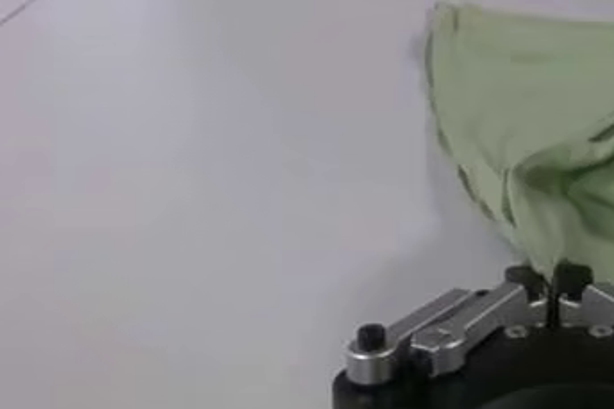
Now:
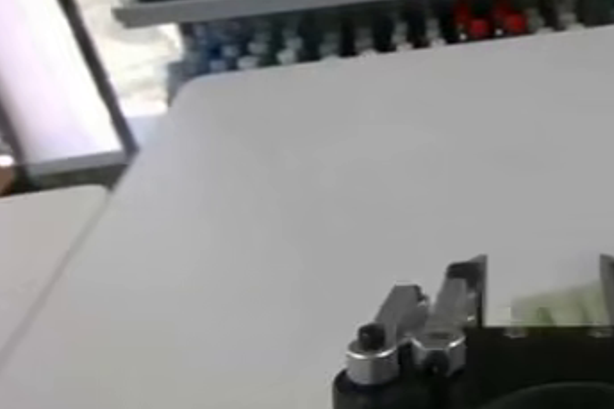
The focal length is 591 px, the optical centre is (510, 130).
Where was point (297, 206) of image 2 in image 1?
[231, 45]
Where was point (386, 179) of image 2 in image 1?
[330, 39]
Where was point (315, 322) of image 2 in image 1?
[217, 149]
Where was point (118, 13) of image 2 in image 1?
out of view
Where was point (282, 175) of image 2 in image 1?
[225, 15]
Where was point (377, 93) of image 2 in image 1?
out of view
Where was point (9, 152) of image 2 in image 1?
out of view
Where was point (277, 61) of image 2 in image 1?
out of view
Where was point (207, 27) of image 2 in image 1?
out of view
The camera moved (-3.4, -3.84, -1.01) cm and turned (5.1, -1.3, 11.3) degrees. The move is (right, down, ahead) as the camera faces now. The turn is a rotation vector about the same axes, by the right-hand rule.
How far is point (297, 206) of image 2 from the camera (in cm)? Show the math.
Match in image 1: (231, 45)
Lens distortion: small
With the camera's turn undone = (231, 45) rotated by (-5.1, 1.3, -11.3) degrees = (242, 152)
Shift in x = 242 − 297 = -55 px
Pixels from centre = 242 − 510 = -268 px
Depth = (focal length × move right − pixels from centre × move ahead) ÷ shift = (591 × (-3.4) − (-268) × (-1.01)) ÷ (-55) = (-2009.4 − 270.68) ÷ (-55) = -2280.08 ÷ (-55) = 41.5 cm
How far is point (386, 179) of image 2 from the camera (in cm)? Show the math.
Match in image 1: (330, 39)
Lens distortion: small
With the camera's turn undone = (330, 39) rotated by (-5.1, 1.3, -11.3) degrees = (337, 127)
Shift in y = 127 − 179 = -52 px
Pixels from centre = 127 − 130 = -3 px
Depth = (focal length × move down − pixels from centre × move ahead) ÷ shift = (591 × (-3.84) − (-3) × (-1.01)) ÷ (-52) = (-2269.44 − 3.03) ÷ (-52) = -2272.47 ÷ (-52) = 43.7 cm
